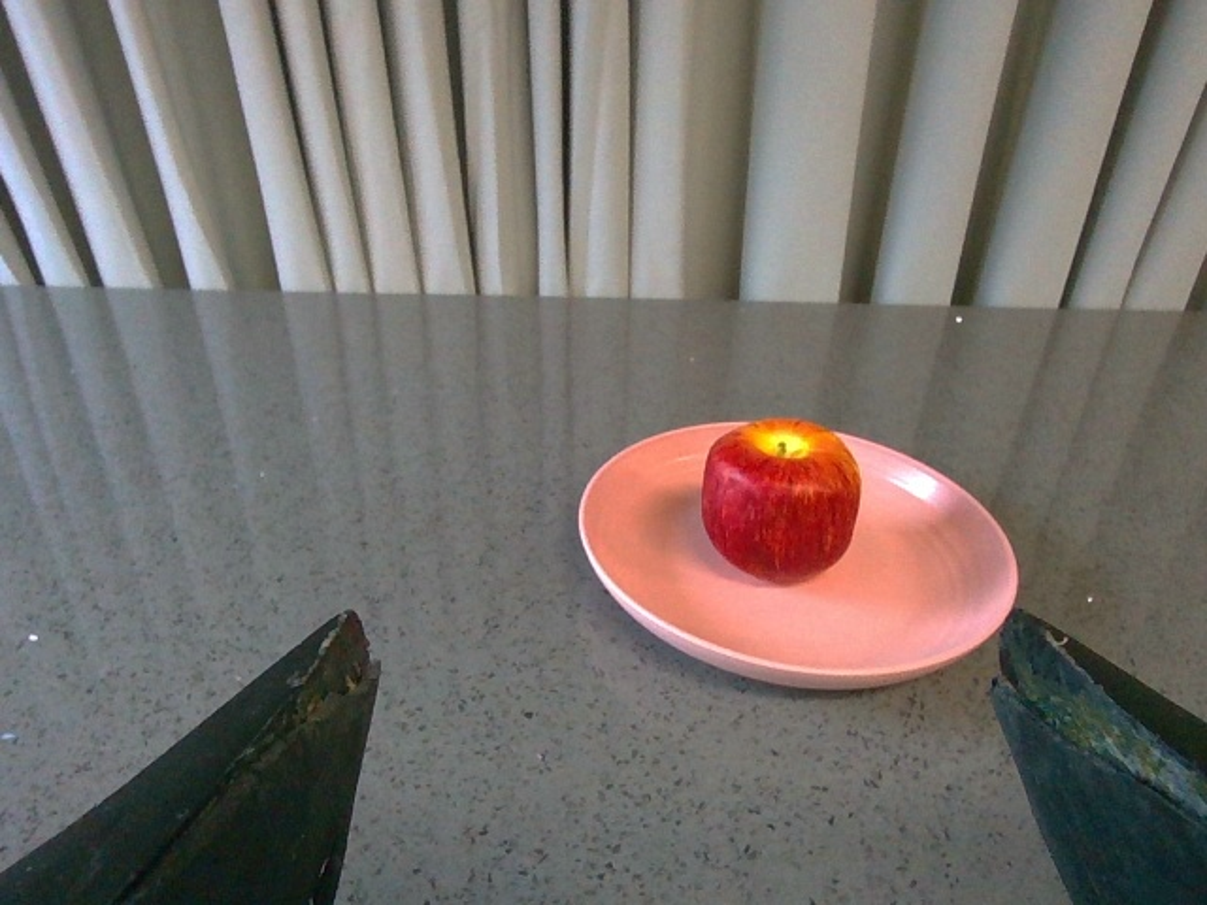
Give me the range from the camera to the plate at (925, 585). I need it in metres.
0.335m.
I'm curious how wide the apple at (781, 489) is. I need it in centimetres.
6.6cm or so.
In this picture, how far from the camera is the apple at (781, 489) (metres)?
About 0.303m from the camera.
